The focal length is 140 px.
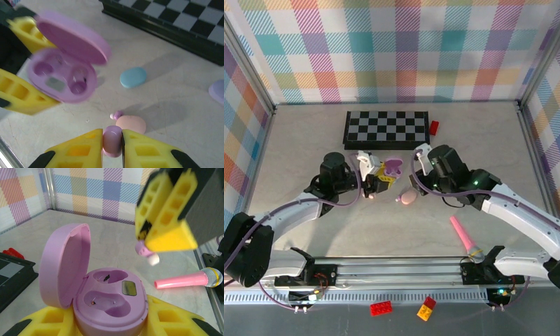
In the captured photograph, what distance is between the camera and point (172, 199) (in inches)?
4.17

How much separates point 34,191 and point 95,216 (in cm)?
31.9

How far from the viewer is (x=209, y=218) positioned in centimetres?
9.9

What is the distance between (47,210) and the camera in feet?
2.530

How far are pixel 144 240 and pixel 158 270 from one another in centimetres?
31.5

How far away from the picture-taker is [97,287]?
0.080 metres

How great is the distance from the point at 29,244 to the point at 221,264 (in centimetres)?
59.8

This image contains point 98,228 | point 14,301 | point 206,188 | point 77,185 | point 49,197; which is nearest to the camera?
point 206,188

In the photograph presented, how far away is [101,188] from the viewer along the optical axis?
676mm

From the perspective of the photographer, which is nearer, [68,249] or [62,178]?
[68,249]

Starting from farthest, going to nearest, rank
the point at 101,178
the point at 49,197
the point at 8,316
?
the point at 49,197 → the point at 101,178 → the point at 8,316

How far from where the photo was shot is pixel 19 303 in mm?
298

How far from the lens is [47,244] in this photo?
2.08 inches

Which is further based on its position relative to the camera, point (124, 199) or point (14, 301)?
point (124, 199)

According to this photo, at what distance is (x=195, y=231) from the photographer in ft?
0.329

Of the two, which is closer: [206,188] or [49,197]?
[206,188]

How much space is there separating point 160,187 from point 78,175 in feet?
2.195

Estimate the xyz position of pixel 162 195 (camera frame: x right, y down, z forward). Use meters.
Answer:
(0.047, -0.051, 0.122)

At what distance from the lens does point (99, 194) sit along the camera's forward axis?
0.698 meters

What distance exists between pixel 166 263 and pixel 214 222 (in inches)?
14.11

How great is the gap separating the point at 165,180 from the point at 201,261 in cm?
43.7

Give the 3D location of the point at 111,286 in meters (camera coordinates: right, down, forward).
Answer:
(0.001, 0.020, 0.082)

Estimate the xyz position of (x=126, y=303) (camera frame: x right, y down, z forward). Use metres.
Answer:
(0.008, 0.026, 0.070)
